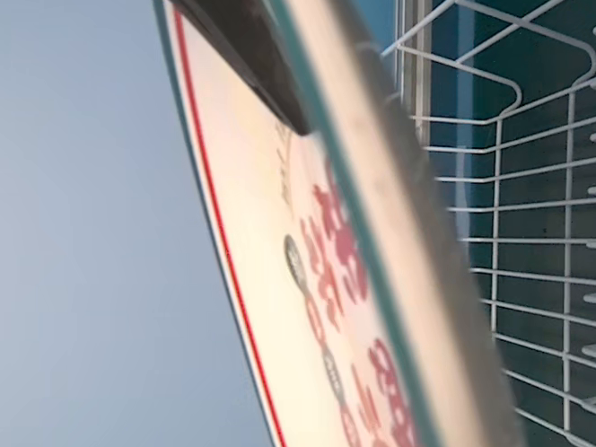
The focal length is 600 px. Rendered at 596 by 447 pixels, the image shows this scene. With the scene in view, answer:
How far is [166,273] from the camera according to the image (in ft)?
1.839

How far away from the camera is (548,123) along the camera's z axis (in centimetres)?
44.3

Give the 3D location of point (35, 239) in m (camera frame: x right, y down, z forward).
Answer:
(-0.193, 0.011, 0.547)

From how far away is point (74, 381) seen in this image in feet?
1.797

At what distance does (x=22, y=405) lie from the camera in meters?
0.542

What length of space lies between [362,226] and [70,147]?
20.56 inches

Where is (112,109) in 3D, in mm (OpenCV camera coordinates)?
(-142, -88, 558)

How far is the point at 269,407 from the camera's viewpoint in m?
0.193

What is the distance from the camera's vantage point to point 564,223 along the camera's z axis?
41.1cm

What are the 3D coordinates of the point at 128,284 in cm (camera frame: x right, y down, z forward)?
(-12.9, 4.7, 55.6)

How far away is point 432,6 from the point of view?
54.3cm

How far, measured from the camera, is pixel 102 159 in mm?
555

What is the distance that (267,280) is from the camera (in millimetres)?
170
